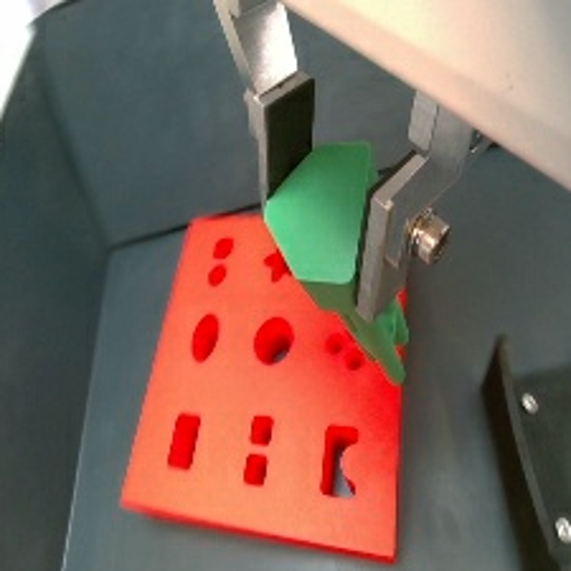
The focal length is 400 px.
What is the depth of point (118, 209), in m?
0.503
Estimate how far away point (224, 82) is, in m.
0.450
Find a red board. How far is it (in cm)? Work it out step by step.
Position in the image: (257, 397)
Opposite edges: (155, 357), (400, 403)
Size in the image = √((400 − 155)² + (403 − 357)²) = 249 px
True size ≈ 22.9 cm
Distance = focal length × true size ÷ size in the image = 400 × 22.9 ÷ 249 = 36.8 cm
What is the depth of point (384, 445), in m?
0.306
